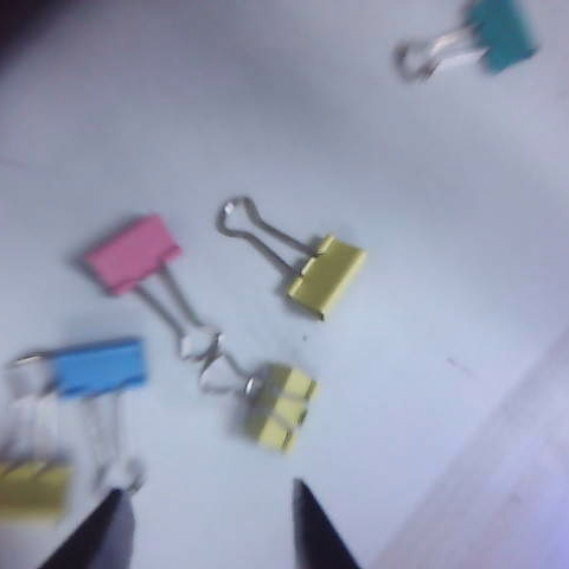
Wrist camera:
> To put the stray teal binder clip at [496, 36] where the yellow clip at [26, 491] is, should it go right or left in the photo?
left
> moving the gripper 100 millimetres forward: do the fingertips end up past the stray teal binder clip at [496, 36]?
no
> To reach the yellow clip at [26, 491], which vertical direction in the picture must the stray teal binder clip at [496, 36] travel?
down
